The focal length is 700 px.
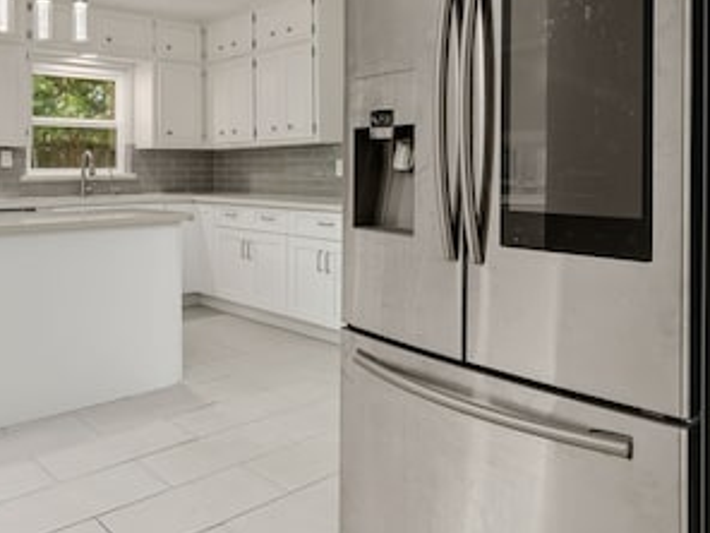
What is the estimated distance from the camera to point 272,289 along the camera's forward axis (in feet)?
16.9

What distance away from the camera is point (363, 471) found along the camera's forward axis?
2097 mm

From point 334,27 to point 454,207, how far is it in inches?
148

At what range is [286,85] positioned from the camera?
5.32 metres

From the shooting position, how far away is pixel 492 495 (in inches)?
67.6

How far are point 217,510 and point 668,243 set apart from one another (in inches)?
71.2

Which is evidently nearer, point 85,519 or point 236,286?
point 85,519

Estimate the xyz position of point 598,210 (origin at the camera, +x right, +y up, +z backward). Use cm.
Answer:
(49, 12, -148)

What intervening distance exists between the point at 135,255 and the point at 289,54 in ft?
7.98

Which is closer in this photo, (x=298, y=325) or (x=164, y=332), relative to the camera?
(x=164, y=332)

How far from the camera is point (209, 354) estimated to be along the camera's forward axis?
4.47m

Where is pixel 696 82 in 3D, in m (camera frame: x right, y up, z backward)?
(0.63, 0.35, -1.34)

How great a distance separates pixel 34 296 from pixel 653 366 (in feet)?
8.89

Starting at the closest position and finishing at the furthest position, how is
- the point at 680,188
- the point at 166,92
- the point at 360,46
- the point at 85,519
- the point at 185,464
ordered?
the point at 680,188
the point at 360,46
the point at 85,519
the point at 185,464
the point at 166,92

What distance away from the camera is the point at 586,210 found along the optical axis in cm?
150

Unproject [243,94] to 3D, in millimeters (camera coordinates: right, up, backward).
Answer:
(-956, 1460, -5752)

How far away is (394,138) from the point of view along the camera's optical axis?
6.24 ft

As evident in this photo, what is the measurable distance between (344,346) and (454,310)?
51 cm

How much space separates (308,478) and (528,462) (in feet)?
4.44

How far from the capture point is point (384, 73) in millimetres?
1868

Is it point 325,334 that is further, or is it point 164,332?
point 325,334

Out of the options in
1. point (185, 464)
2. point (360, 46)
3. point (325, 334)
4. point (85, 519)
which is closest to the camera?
point (360, 46)

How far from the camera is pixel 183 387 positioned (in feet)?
12.5
